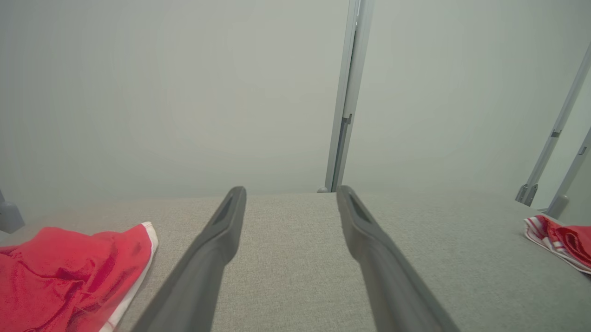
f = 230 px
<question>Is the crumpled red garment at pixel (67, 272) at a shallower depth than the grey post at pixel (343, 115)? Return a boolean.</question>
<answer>True</answer>
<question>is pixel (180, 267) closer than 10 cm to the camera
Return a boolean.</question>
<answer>True</answer>
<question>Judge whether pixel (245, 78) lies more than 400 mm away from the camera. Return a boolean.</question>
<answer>True</answer>
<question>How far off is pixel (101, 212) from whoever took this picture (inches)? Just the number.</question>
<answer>15.0</answer>
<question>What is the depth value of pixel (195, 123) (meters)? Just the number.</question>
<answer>0.649</answer>
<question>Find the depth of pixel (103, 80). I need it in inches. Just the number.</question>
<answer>22.1</answer>
